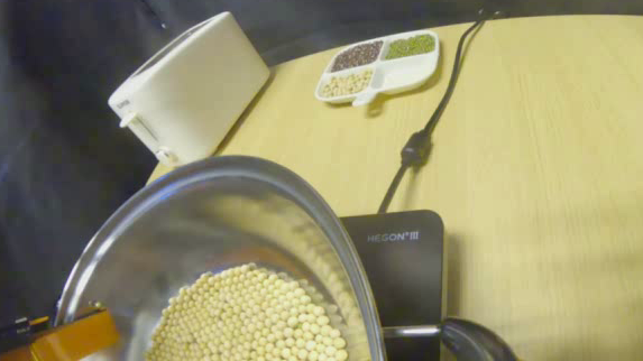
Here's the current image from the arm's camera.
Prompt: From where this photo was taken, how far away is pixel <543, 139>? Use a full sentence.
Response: The range from the camera to pixel <543, 139> is 0.268 meters.

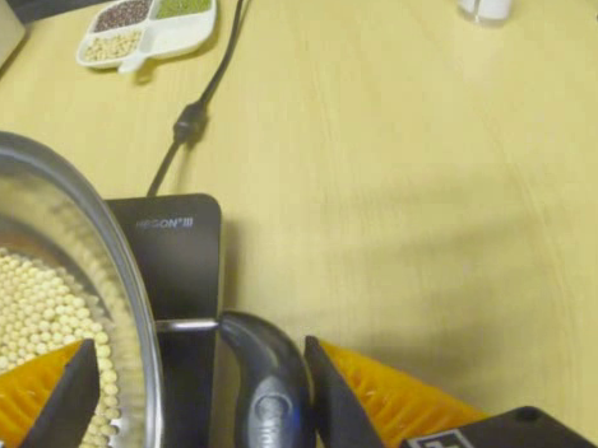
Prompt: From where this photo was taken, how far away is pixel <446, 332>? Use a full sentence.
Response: The range from the camera to pixel <446, 332> is 0.224 meters.

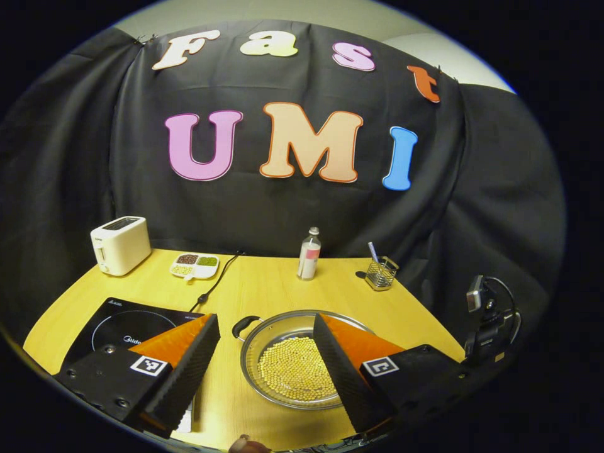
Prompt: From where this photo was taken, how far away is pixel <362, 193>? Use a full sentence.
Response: The range from the camera to pixel <362, 193> is 0.741 meters.

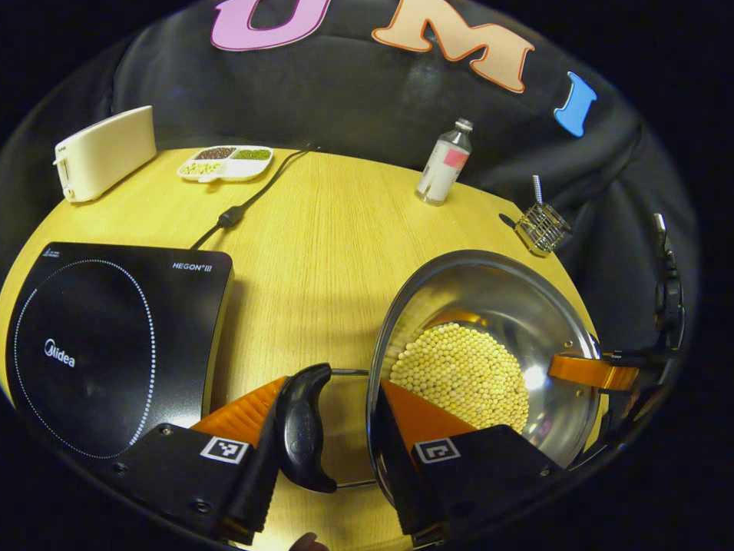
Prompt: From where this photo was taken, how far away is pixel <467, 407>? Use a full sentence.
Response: The range from the camera to pixel <467, 407> is 0.163 meters.

